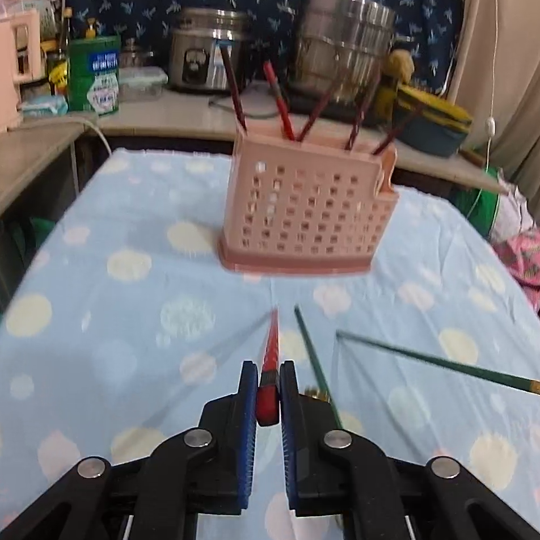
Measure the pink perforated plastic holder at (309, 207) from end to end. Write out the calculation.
True size ≈ 16.0 cm
Edge pixels: (300, 274), (322, 131)
Size in the image = √((322 - 300)² + (274 - 131)²) = 145 px
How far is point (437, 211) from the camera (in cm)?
61.4
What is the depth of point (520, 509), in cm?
20.1
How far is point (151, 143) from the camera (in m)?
0.675
